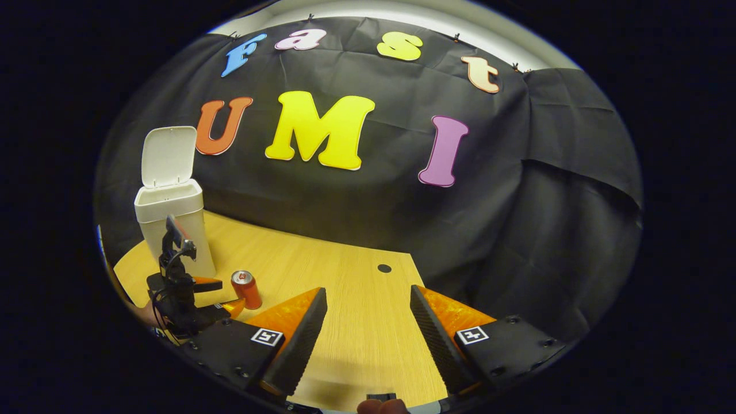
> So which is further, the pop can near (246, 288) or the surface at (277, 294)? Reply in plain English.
The surface at (277, 294), I'd say.
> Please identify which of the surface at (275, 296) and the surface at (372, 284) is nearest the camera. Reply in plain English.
the surface at (275, 296)
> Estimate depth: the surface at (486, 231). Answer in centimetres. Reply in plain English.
It's roughly 73.9 centimetres from the lens.
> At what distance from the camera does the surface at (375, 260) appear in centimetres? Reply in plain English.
Looks like 72.4 centimetres.
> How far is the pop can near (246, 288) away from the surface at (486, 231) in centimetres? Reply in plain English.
Close to 93.6 centimetres.
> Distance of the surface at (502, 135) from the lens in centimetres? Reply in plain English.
About 59.0 centimetres from the camera.
